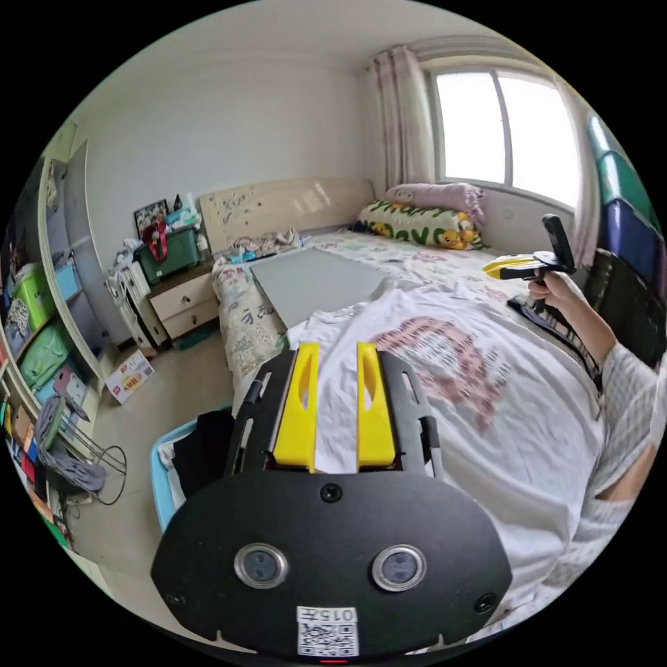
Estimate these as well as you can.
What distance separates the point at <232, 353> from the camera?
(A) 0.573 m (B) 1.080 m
A
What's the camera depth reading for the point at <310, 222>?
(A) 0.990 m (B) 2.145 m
B
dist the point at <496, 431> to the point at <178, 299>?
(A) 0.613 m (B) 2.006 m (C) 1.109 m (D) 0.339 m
B
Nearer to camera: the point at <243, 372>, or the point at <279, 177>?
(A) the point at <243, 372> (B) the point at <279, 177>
A
